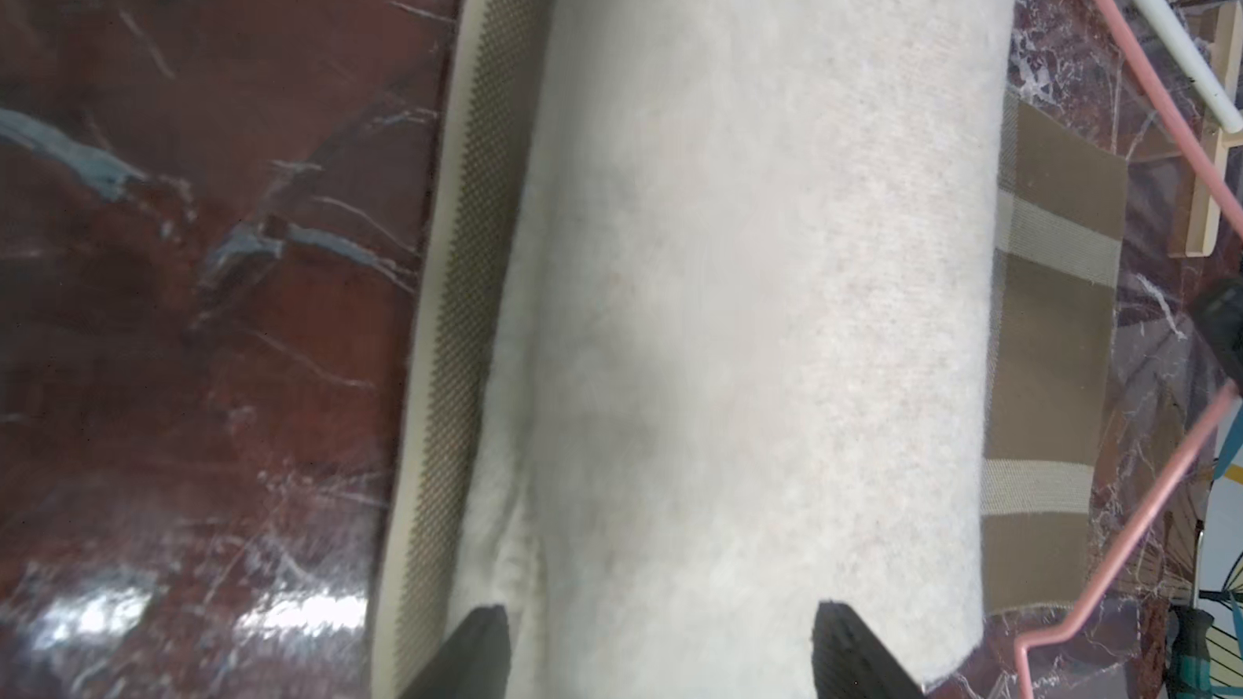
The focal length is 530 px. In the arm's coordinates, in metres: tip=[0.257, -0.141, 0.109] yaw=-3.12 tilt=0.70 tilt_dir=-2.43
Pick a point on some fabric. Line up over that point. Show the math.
Fabric: pixel (763, 266)
Where the gripper would land: (543, 516)
Offset right in the image ≈ 0.061 m
Offset up in the image ≈ 0.065 m
Image right, in the arm's axes = (cos(yaw), sin(yaw)) = (cos(-3.12), sin(-3.12)) = (-1.000, -0.022)
Image up, in the arm's axes = (-sin(yaw), cos(yaw)) = (0.022, -1.000)
Move = offset right × image right + offset up × image up = 0.061 × (-1.000, -0.022) + 0.065 × (0.022, -1.000) = (-0.060, -0.066) m
New position = tip + move = (0.257, -0.141) + (-0.060, -0.066) = (0.197, -0.207) m
Length of the move = √((-0.060)² + (-0.066)²) = 0.089 m
Already lined up (within 0.02 m)? 0.089 ≥ 0.02, so no
